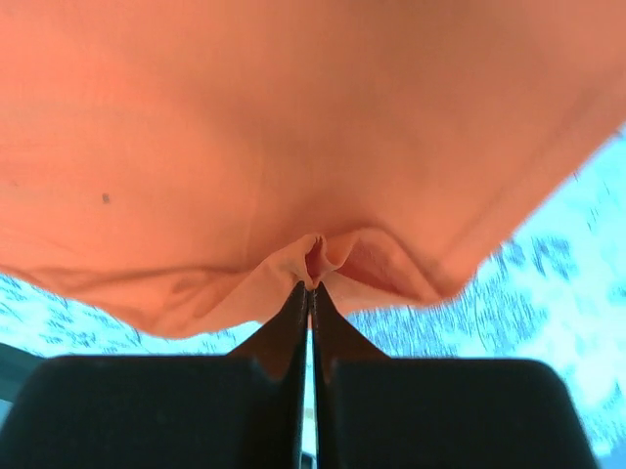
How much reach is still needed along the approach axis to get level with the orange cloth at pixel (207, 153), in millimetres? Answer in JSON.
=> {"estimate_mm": 44}
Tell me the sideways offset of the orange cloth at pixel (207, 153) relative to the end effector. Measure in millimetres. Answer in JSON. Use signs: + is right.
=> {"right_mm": -41}
